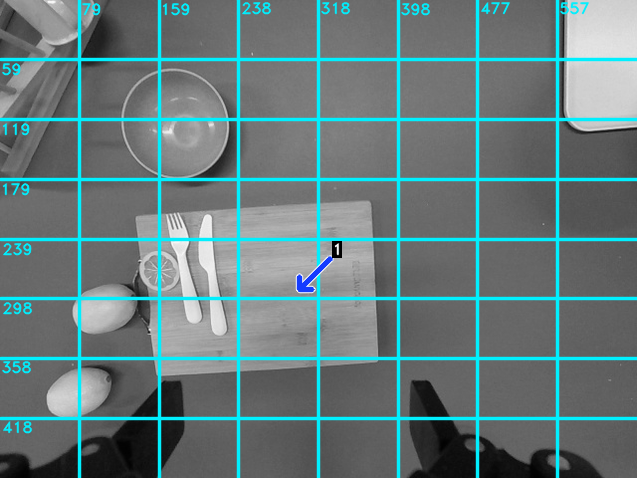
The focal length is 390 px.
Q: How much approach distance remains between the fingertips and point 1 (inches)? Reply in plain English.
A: Point 1: 15.2 inches.
